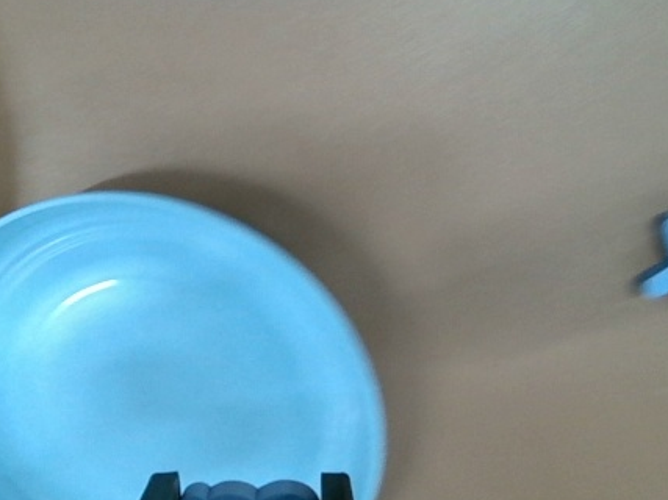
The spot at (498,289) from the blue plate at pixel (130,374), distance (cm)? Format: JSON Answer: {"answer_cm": 15.6}
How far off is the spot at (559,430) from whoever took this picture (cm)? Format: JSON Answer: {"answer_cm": 25.7}
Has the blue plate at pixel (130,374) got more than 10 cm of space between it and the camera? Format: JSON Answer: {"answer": true}
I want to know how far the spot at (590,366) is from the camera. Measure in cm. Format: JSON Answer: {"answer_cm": 24.9}
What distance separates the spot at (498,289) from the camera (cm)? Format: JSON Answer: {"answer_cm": 24.2}
